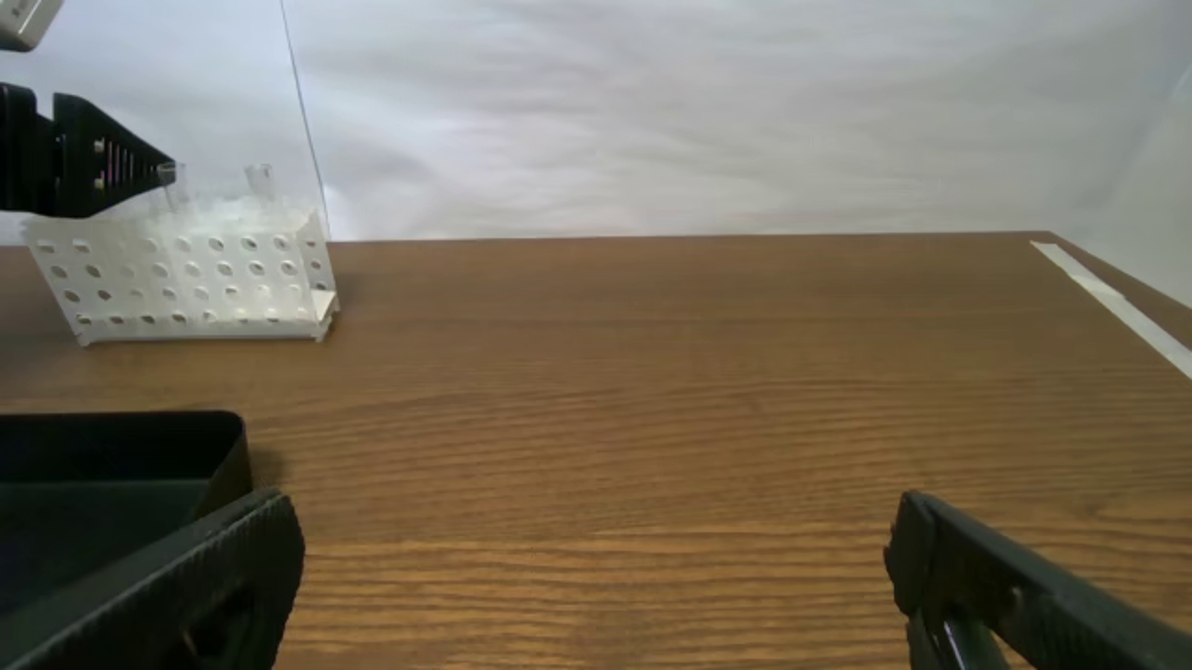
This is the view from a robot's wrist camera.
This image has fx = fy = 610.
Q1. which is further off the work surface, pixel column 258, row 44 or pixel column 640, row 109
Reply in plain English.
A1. Pixel column 258, row 44 is higher.

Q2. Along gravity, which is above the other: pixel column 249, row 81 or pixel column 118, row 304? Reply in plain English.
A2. Pixel column 249, row 81 is higher.

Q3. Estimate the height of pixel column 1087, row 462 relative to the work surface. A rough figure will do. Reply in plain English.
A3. Its height is 0 in.

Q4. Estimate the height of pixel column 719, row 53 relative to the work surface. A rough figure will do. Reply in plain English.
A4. It's 7 in up.

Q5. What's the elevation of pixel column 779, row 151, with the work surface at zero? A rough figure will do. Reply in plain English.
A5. It's 3 in up.

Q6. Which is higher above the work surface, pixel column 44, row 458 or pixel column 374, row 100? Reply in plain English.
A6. It's pixel column 374, row 100.

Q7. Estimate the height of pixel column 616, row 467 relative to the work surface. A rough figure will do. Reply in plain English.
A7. It's 0 in up.

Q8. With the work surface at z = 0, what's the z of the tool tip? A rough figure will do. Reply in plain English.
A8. The drop is 7 in.

